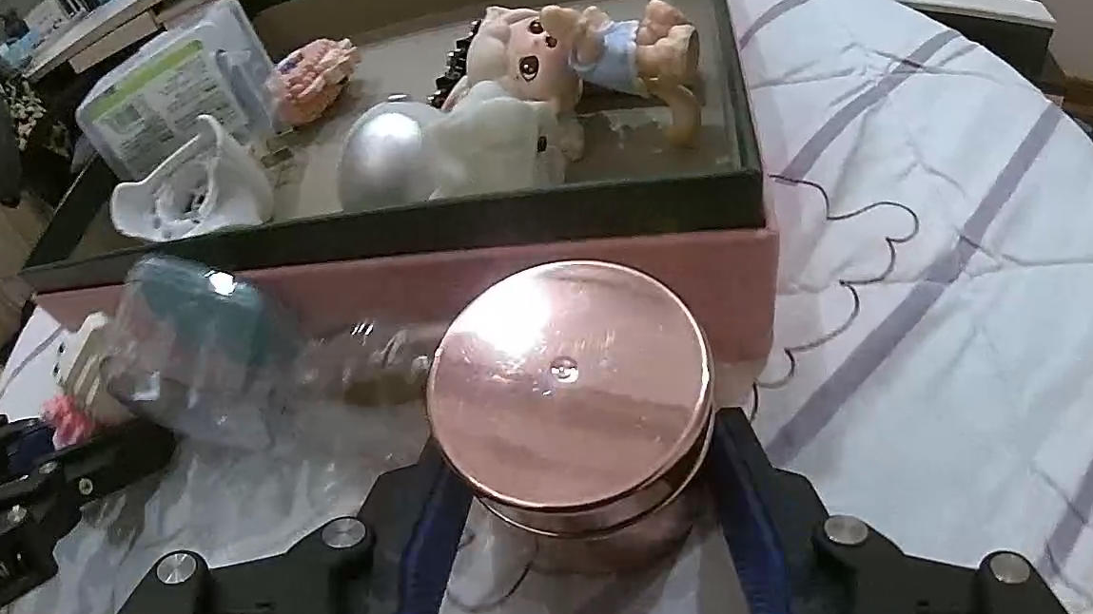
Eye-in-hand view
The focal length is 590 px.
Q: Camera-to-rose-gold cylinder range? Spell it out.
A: Nine centimetres
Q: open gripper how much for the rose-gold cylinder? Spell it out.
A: Four centimetres
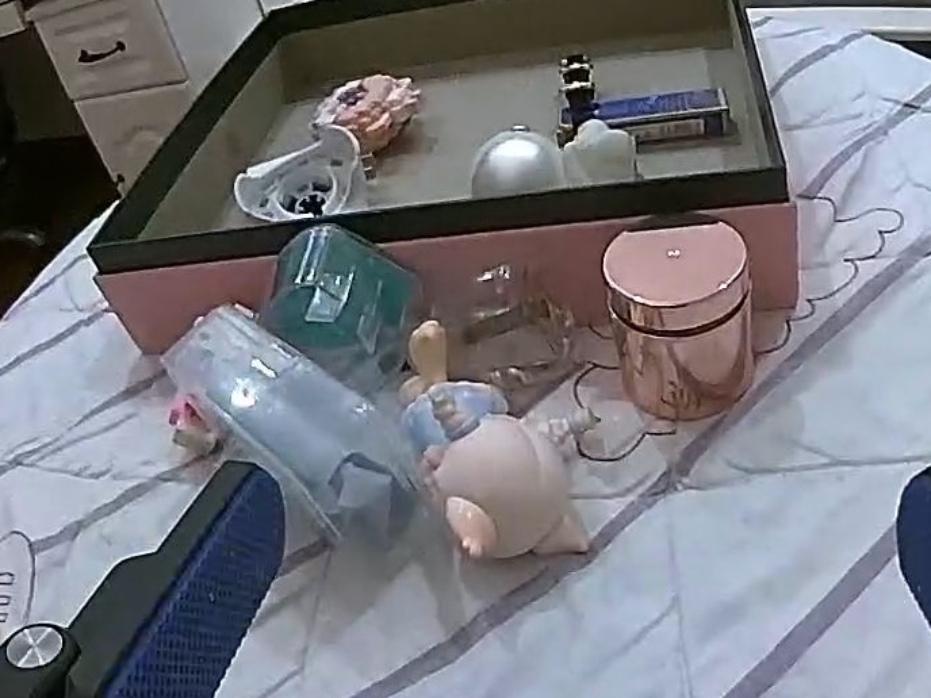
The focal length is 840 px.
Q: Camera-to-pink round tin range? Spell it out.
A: Twenty-five centimetres
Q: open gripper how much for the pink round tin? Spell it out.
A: Four centimetres
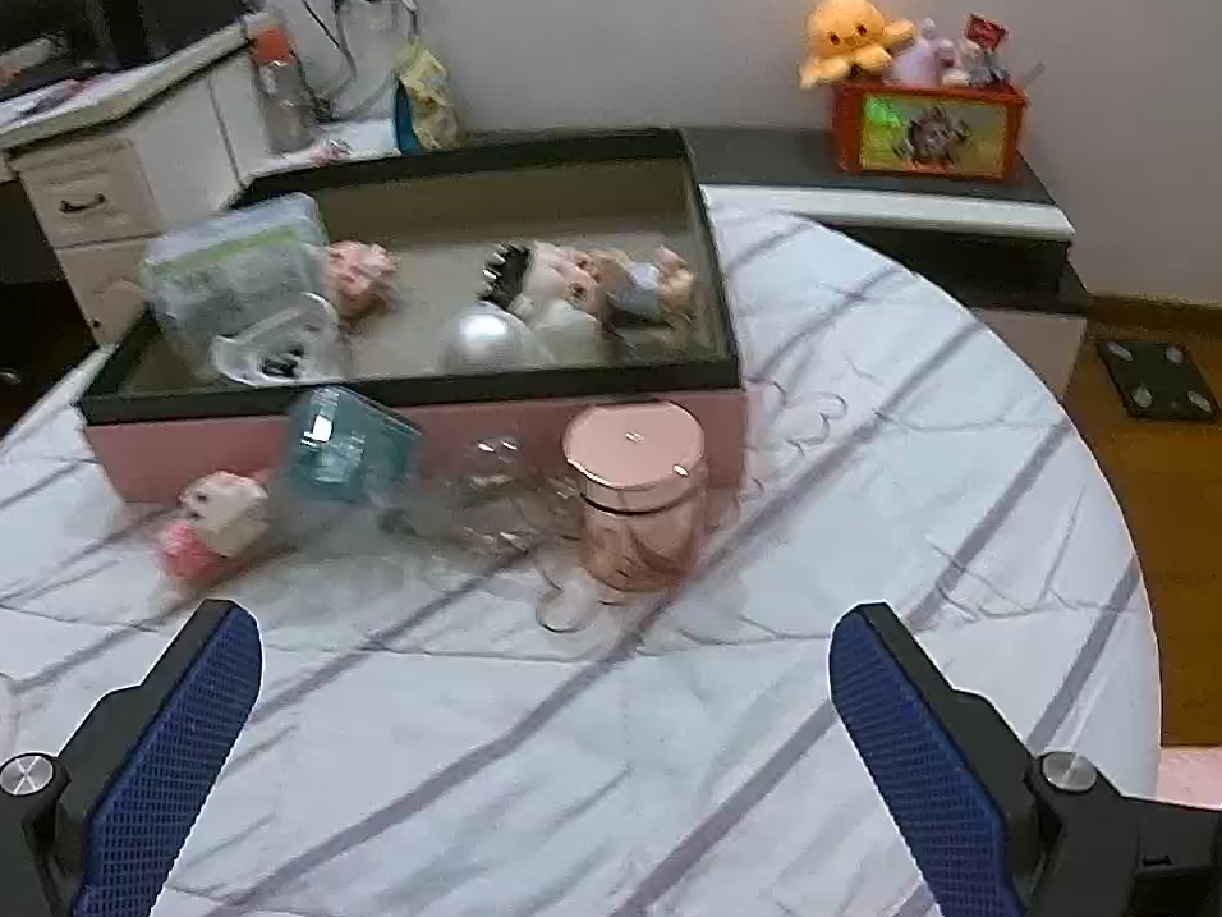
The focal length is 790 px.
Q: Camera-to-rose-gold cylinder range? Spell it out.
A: Twenty-four centimetres
